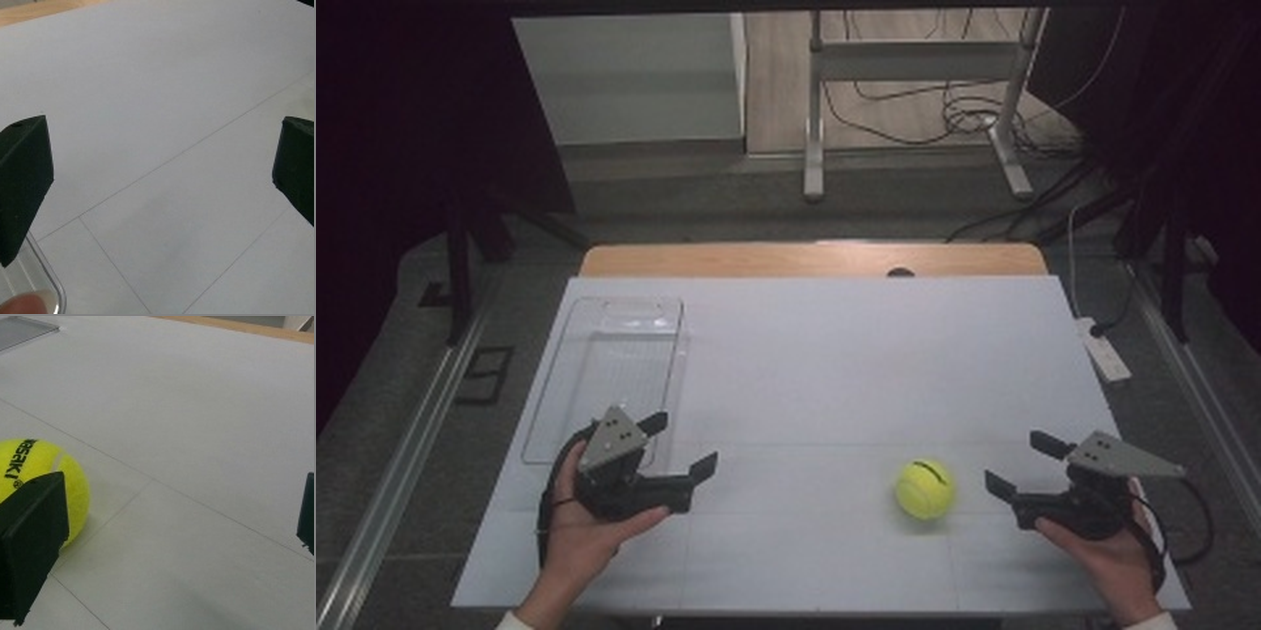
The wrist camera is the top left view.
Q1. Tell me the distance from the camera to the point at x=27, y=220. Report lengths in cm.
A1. About 8.3 centimeters.

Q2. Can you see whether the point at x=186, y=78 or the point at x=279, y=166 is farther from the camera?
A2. The point at x=186, y=78.

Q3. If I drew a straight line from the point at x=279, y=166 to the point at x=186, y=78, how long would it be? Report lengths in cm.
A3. About 24.7 centimeters.

